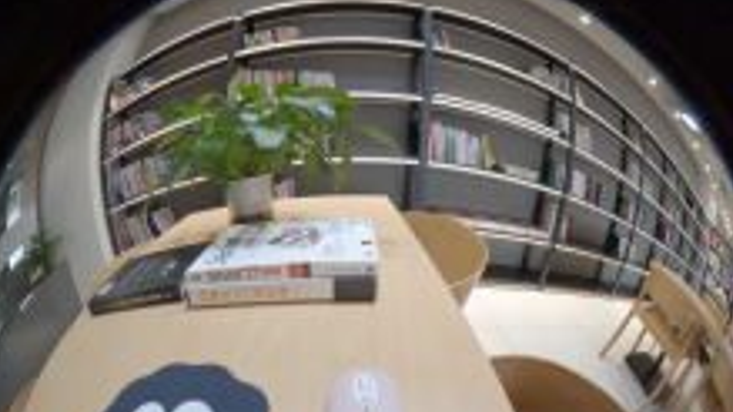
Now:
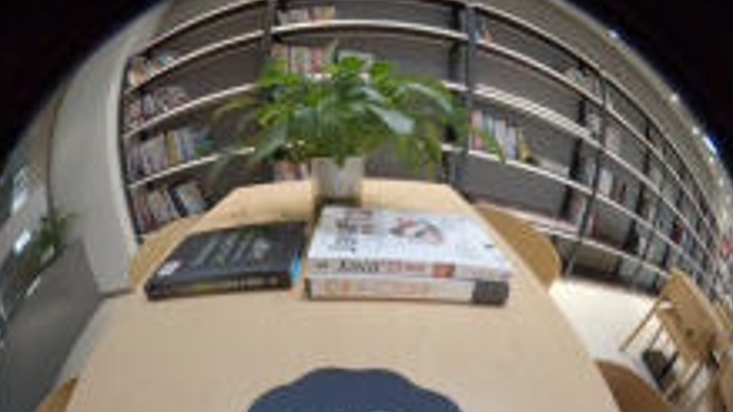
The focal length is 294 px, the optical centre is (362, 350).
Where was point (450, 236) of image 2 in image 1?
[327, 238]
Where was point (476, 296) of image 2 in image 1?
[339, 293]
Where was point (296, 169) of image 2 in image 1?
hidden
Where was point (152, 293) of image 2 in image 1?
[93, 309]
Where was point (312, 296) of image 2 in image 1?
[192, 306]
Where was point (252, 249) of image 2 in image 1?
[163, 268]
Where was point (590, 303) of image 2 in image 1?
[567, 310]
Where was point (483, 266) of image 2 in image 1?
[343, 261]
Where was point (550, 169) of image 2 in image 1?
[518, 175]
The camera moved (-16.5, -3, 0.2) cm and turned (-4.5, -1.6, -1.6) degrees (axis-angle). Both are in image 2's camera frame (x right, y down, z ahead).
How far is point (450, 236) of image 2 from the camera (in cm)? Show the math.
Same point in image 1: (327, 238)
Lens distortion: too large to triangulate
Depth by eye ≈ 39.5 cm
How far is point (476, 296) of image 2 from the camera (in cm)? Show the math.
Same point in image 1: (339, 293)
Lens distortion: too large to triangulate
Depth by eye ≈ 35.8 cm
